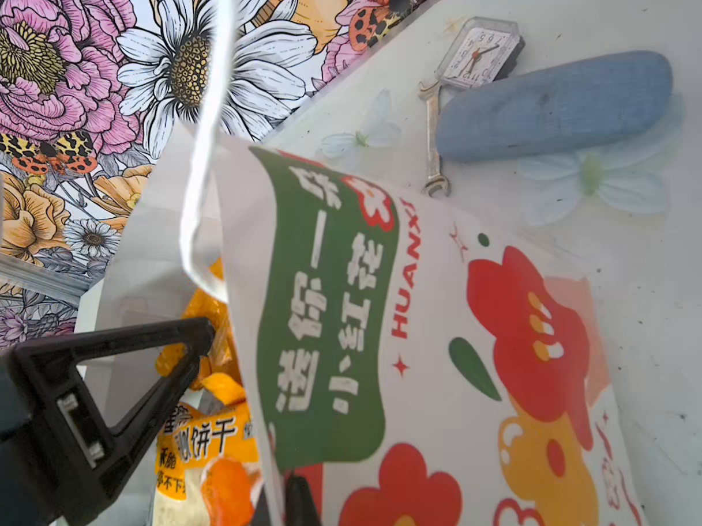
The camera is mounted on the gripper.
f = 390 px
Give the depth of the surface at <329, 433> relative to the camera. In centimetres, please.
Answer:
9.4 cm
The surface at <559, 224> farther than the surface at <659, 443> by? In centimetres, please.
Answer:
7.4 cm
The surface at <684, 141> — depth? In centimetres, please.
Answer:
31.0 cm
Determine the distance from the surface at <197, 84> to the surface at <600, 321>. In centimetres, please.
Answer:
54.0 cm
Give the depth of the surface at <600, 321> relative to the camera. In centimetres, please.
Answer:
29.5 cm
